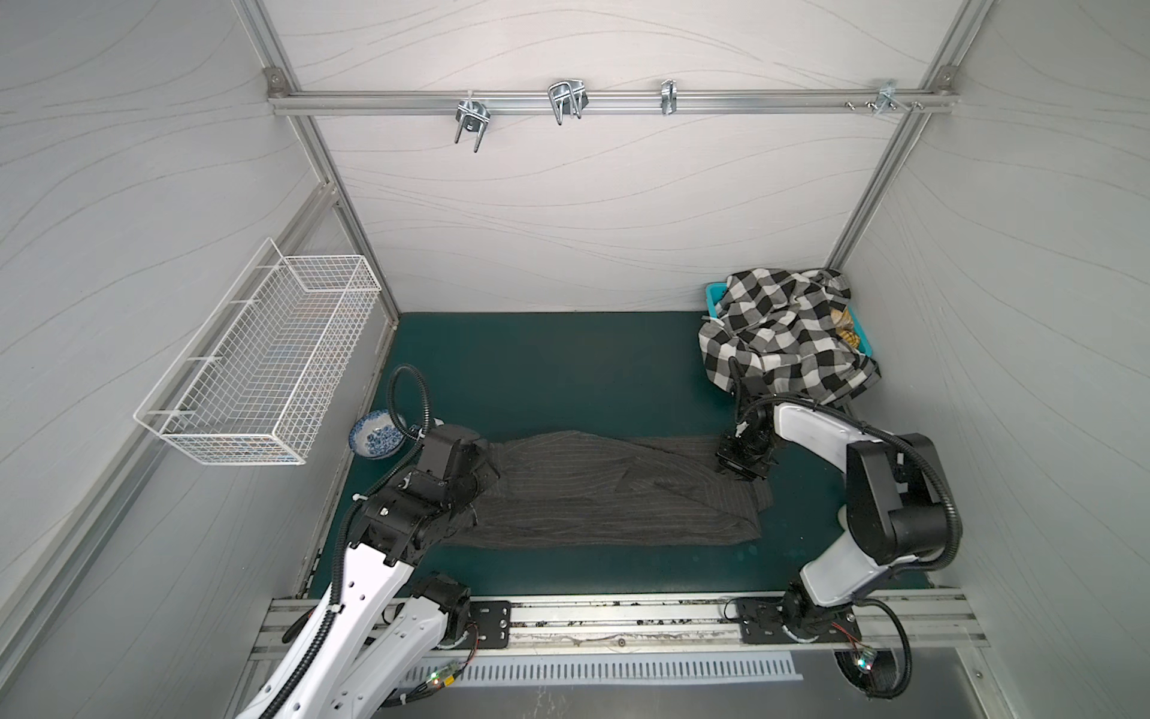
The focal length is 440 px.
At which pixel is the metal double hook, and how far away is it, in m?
(568, 99), 0.791 m
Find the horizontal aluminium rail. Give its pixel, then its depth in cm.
(281, 101), 79.2 cm
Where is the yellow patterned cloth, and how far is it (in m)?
(840, 318), 1.081 m
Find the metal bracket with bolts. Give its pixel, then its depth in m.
(884, 97), 0.791 m
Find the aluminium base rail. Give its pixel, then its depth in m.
(628, 625), 0.763 m
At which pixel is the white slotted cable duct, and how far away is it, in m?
(412, 674), 0.708 m
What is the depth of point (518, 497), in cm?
79.6
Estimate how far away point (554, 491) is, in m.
0.862
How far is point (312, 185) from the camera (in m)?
0.928
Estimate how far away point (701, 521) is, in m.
0.854
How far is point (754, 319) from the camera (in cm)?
108.2
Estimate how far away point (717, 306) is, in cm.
115.7
